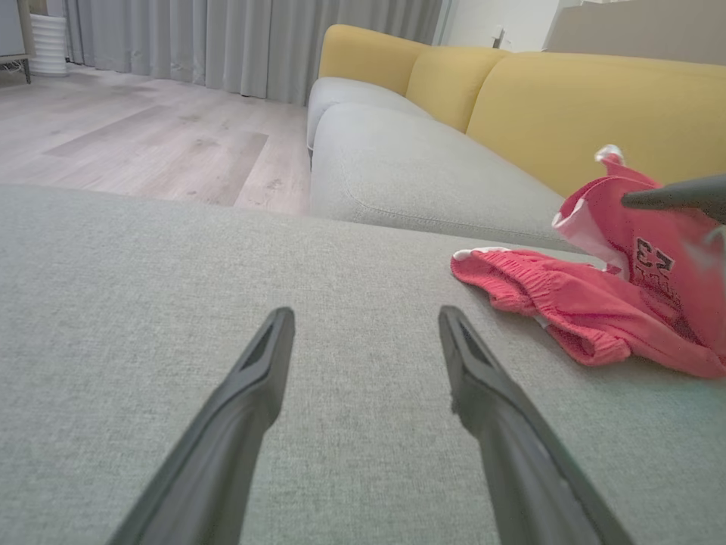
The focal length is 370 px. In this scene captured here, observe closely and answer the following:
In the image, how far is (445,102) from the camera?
185.1 cm

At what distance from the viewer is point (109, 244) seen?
270mm

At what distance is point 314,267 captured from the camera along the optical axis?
0.956 feet

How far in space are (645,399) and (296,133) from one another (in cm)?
246.1

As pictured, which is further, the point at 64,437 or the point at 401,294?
the point at 401,294

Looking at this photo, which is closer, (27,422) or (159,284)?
(27,422)

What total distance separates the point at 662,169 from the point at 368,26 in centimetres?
324.4

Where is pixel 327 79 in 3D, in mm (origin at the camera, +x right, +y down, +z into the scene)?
(-229, -1236, 2408)

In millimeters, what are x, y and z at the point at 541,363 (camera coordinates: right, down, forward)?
(117, 60, 238)

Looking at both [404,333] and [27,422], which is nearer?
[27,422]

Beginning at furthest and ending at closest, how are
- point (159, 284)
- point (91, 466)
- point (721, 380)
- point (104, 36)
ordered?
point (104, 36) → point (721, 380) → point (159, 284) → point (91, 466)

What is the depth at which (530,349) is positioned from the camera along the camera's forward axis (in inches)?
9.84

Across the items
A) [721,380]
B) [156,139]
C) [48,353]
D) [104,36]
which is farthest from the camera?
[104,36]

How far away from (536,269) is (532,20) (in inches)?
83.02

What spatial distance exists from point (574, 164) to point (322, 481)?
1.01 meters

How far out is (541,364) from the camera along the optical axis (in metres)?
0.24

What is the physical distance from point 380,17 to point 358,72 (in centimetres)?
104.8

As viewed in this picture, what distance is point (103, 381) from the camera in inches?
6.63

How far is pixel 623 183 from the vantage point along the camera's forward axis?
0.28 m

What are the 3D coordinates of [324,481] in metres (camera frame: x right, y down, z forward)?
(-0.016, 0.088, 0.150)

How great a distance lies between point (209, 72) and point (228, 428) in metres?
3.88

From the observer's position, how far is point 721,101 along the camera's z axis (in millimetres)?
614

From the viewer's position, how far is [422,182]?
671 millimetres
